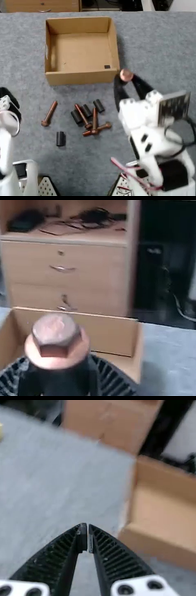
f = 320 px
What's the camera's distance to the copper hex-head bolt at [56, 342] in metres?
0.11 metres

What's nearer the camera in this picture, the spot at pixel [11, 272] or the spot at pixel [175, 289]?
the spot at pixel [11, 272]

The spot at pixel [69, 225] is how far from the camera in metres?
1.31 metres

